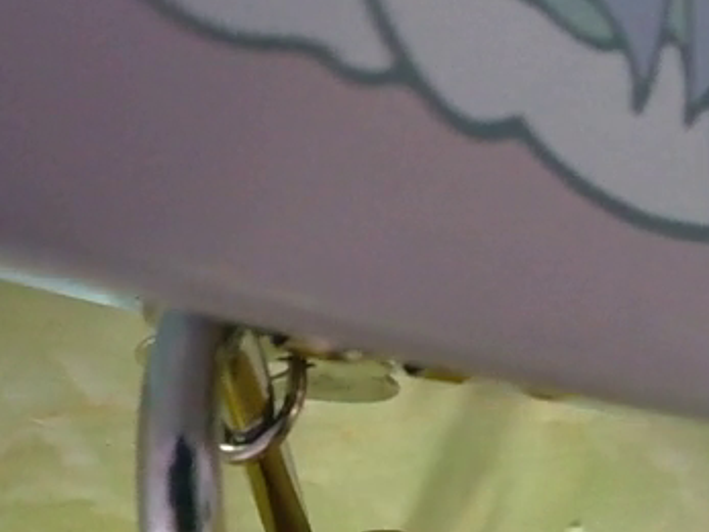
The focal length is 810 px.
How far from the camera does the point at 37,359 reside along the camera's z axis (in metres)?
0.10

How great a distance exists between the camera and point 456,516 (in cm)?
13.1

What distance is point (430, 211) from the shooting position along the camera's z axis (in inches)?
1.53

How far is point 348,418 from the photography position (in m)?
0.12

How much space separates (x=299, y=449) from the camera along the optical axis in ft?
0.38

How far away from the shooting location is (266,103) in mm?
35

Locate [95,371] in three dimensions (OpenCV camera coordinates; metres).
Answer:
(-0.034, 0.014, 0.102)

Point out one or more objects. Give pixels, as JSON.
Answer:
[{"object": "small ring", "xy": [266, 406]}]

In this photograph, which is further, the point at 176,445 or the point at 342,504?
the point at 342,504

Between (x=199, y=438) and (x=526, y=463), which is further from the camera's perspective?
(x=526, y=463)

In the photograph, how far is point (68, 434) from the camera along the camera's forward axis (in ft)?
0.33

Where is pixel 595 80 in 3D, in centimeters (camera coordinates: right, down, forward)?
(1.3, -1.0, 4.4)

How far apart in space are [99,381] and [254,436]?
0.130 feet

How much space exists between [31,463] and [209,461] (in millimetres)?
59

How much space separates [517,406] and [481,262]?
10.3 cm

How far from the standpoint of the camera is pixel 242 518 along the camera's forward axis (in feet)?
0.37

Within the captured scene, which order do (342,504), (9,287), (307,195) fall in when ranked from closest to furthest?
(307,195) → (9,287) → (342,504)
